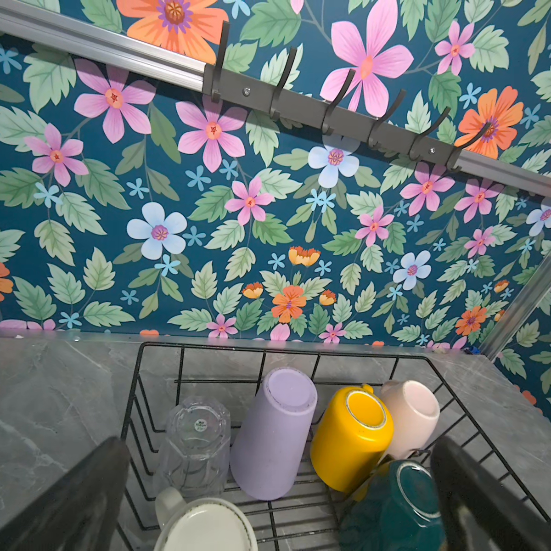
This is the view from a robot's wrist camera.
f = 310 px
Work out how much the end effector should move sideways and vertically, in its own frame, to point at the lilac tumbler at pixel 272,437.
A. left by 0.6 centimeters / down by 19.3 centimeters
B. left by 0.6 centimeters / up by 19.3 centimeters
A
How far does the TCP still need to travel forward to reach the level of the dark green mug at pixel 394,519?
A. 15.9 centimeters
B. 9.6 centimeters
B
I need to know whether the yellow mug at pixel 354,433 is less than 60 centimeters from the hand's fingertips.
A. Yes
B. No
A
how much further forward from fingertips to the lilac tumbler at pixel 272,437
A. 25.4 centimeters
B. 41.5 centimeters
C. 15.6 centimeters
C
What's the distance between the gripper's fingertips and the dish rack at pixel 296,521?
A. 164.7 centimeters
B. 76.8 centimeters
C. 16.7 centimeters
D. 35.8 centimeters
D
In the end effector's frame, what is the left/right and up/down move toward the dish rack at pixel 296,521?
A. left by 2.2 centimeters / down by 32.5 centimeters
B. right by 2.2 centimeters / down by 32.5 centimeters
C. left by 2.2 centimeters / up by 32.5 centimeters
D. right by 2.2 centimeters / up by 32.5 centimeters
B
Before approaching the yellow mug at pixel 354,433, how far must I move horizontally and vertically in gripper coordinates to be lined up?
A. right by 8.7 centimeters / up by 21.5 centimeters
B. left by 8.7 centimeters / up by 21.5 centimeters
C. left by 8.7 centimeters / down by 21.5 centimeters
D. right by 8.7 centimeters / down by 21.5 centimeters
D
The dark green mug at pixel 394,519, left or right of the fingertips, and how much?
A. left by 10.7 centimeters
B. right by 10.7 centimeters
B
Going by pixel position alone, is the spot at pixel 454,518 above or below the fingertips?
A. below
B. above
A
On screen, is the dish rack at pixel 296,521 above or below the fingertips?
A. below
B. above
A
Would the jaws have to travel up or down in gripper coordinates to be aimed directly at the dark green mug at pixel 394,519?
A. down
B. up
A
